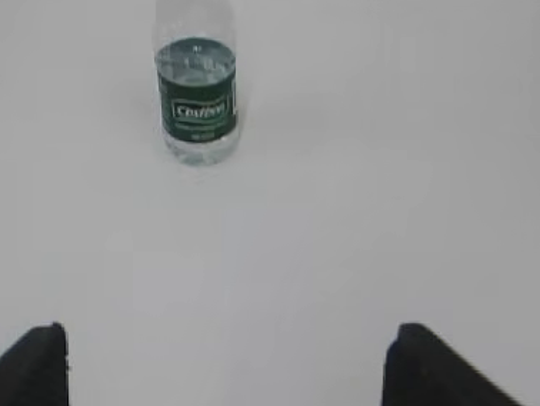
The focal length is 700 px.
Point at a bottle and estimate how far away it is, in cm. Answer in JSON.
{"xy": [193, 17], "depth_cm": 45.8}
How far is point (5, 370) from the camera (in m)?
0.099
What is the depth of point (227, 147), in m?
0.540
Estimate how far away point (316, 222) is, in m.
0.499
